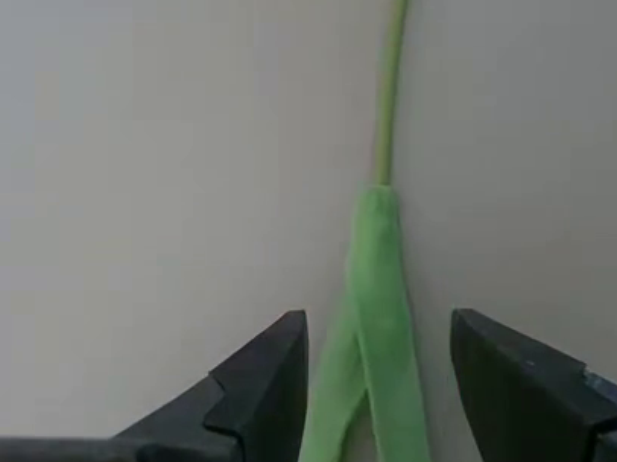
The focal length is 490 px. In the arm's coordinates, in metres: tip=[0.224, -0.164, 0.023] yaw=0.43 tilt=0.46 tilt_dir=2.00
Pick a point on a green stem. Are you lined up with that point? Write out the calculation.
Green stem: pixel (395, 29)
Going straight down, the gripper lands at: (369, 333)
Gap right in the picture ≈ 0.009 m
Gap up in the picture ≈ 0.089 m
Picture right, in the arm's axes = (cos(yaw), sin(yaw)) = (cos(0.43), sin(0.43)) = (0.909, 0.417)
Picture up, in the arm's axes = (-sin(yaw), cos(yaw)) = (-0.417, 0.909)
Move = gap right · picture right + gap up · picture up = 0.009 · (0.909, 0.417) + 0.089 · (-0.417, 0.909) = (-0.029, 0.085) m
Target = tip + move = (0.224, -0.164) + (-0.029, 0.085) = (0.195, -0.079) m
Length of the move = √((-0.029)² + 0.085²) = 0.090 m
Lined up (within 0.02 m)? 0.090 ≥ 0.02, so no
